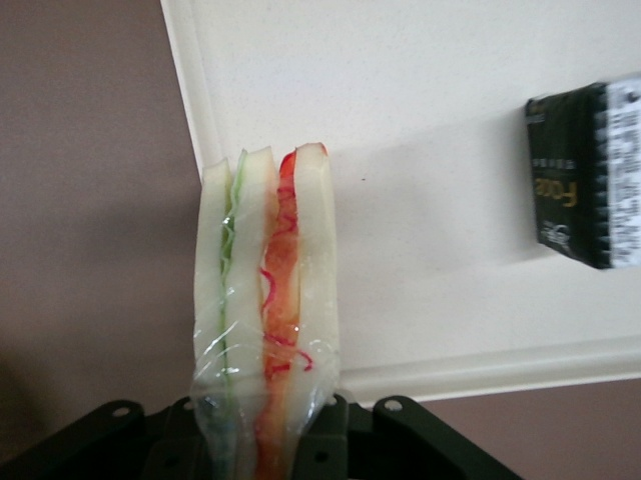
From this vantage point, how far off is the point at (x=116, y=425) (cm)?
10.4 centimetres
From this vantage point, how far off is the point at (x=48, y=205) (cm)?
21.9 centimetres
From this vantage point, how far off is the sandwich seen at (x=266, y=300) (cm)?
12.3 centimetres
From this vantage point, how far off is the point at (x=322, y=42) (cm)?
19.0 centimetres
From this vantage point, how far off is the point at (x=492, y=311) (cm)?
22.0 centimetres
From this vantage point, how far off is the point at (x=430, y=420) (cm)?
10.6 centimetres
